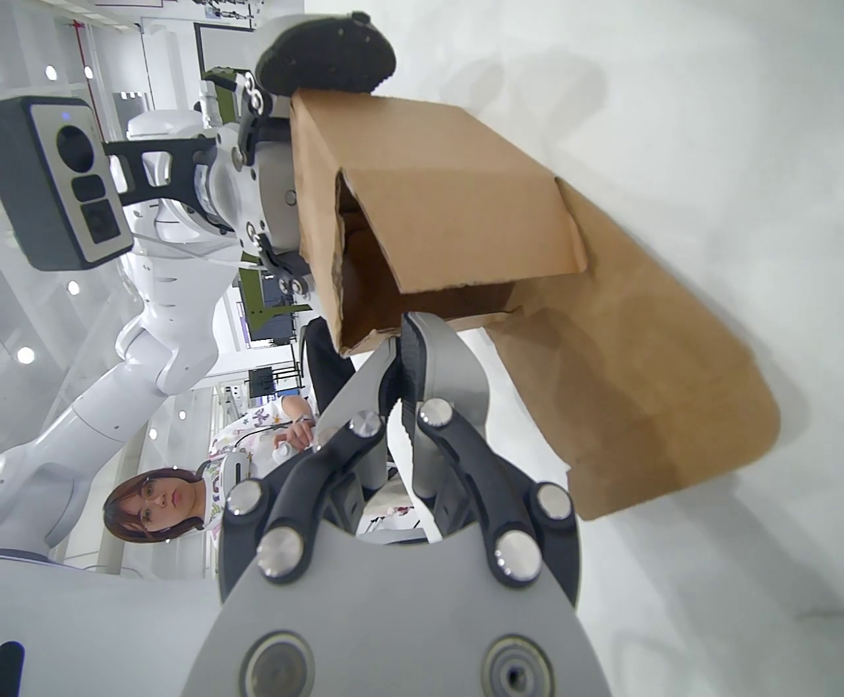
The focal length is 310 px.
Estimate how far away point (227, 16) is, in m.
3.649
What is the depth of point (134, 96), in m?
4.371
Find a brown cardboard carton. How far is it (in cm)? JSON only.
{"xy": [420, 209], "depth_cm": 8.9}
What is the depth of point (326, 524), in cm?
6.2
